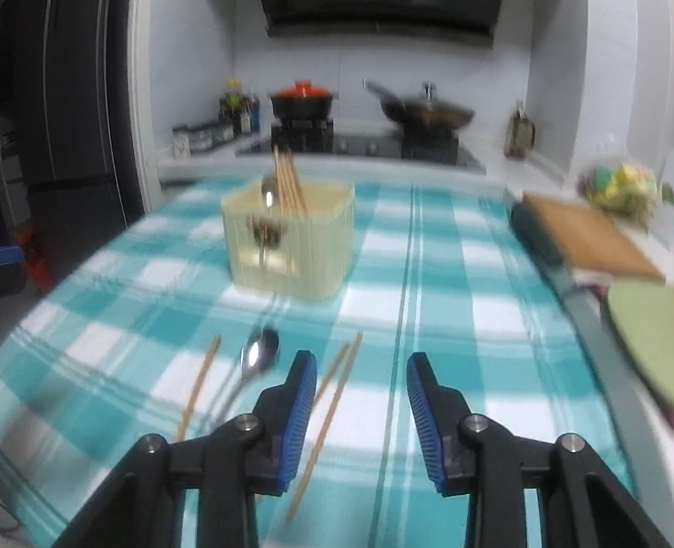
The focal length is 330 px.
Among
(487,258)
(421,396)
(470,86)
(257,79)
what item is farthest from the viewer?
(257,79)

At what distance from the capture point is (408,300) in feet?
1.450

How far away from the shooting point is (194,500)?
0.207 meters

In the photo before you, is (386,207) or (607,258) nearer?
(607,258)

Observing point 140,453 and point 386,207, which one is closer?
point 140,453

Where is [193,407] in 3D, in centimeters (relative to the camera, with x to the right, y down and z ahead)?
(-14.7, 13.4, 29.1)

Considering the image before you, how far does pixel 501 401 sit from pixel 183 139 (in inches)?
42.33

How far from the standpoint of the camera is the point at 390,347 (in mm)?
371

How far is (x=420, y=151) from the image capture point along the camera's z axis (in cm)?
97.7

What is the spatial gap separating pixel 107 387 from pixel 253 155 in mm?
807

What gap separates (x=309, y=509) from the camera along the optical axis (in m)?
0.212

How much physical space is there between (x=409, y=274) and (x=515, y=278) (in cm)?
18.5

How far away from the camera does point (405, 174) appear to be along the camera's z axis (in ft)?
2.600

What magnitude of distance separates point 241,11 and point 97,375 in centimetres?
149.7

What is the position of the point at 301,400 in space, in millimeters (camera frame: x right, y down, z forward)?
(-11, 37, 91)

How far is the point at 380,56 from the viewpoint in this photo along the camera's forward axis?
3.636ft

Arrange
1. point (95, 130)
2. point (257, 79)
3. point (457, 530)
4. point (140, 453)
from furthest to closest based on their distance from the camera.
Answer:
point (257, 79), point (95, 130), point (457, 530), point (140, 453)

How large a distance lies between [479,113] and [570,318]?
42.63 inches

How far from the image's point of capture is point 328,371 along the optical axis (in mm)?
340

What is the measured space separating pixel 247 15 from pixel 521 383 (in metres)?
1.600

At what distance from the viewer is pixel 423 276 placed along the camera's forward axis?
0.492 m

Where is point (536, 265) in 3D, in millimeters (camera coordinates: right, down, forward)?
(365, -15, 524)

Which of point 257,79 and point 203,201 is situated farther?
point 257,79
